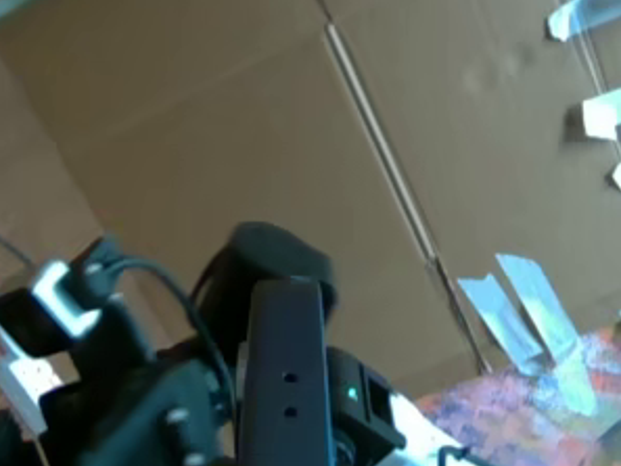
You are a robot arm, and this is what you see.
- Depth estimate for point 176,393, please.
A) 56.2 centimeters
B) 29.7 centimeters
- B)
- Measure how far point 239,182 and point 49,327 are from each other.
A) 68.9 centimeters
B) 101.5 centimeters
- A)
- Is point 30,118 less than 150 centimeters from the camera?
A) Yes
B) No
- A)
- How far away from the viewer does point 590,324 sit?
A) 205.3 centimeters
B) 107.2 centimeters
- B)
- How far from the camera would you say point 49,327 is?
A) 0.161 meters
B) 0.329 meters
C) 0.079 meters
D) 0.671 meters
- B)
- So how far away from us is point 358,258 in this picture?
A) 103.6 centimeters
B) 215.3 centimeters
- A)
